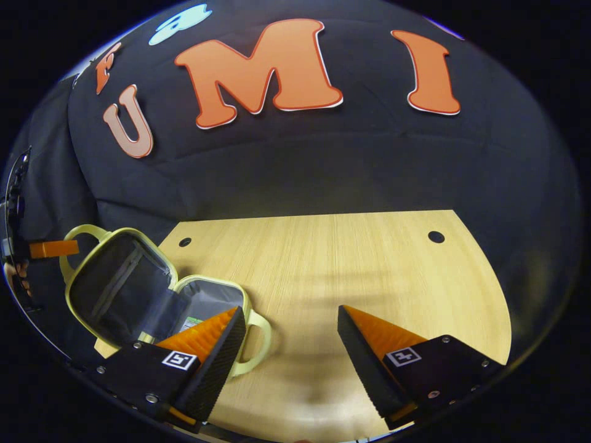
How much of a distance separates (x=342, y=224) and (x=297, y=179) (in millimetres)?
208

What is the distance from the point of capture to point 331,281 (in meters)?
0.443

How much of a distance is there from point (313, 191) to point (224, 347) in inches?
21.15

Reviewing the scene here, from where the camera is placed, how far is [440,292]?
339 mm

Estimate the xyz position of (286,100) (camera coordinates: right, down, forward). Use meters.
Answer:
(-0.016, -0.315, 0.378)

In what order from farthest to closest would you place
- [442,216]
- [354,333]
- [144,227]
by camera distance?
[144,227]
[442,216]
[354,333]

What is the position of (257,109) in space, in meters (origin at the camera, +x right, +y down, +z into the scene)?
(-0.086, -0.304, 0.401)

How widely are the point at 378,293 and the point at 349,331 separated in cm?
32.8

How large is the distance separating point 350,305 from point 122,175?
38.29 inches

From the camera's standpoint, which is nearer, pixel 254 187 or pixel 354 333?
pixel 354 333

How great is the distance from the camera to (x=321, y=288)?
430mm

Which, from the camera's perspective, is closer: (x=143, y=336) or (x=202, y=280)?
(x=143, y=336)

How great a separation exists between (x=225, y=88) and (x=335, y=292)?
603 millimetres

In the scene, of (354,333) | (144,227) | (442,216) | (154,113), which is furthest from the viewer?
(144,227)

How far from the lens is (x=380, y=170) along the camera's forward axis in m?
0.493

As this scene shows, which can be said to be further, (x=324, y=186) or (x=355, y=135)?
(x=324, y=186)

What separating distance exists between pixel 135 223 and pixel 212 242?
518mm

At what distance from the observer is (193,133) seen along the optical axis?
1.498 feet

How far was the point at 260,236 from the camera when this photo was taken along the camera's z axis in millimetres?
631

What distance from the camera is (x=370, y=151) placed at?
45.6 cm

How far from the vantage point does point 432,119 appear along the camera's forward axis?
0.341 metres

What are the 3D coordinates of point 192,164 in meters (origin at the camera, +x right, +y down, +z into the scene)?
(-0.320, -0.206, 0.542)

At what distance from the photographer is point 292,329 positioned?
1.157ft
